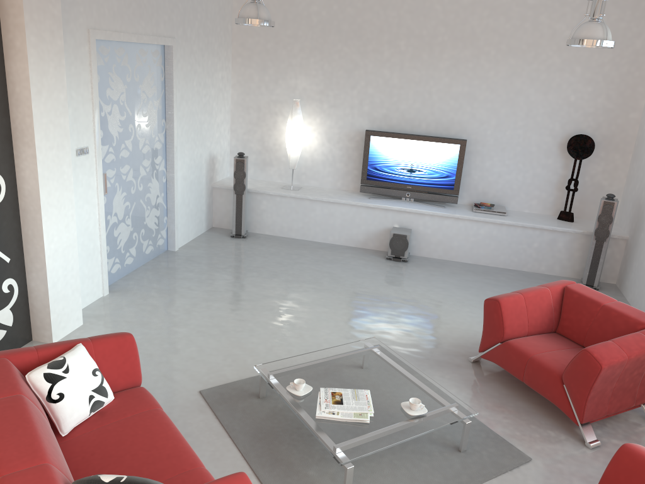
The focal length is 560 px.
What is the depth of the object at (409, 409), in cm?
367.5
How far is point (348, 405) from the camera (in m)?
3.653
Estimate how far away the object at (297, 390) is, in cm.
379.5
